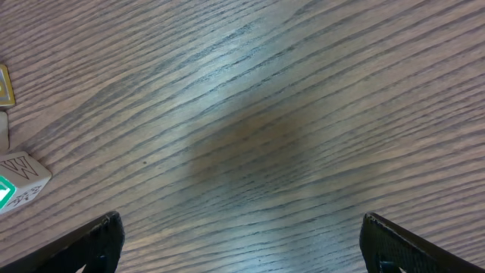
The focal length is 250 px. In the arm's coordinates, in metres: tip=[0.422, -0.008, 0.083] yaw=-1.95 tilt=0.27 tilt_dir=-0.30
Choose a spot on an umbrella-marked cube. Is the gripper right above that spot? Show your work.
Umbrella-marked cube: pixel (26, 177)
Spot straight below the gripper: (243, 162)
Gap right in the picture ≈ -0.158 m
Gap up in the picture ≈ -0.009 m
Picture right, in the arm's axes = (cos(yaw), sin(yaw)) = (cos(-1.95), sin(-1.95)) = (-0.370, -0.929)
Picture up, in the arm's axes = (-sin(yaw), cos(yaw)) = (0.929, -0.370)
Move = gap right × picture right + gap up × picture up = -0.158 × (-0.370, -0.929) + (-0.009) × (0.929, -0.370) = (0.050, 0.150) m
Target = tip + move = (0.422, -0.008) + (0.050, 0.150) = (0.472, 0.142) m
Distance to move = √(0.050² + 0.150²) = 0.158 m
Lined up (within 0.02 m)? 0.158 ≥ 0.02, so no
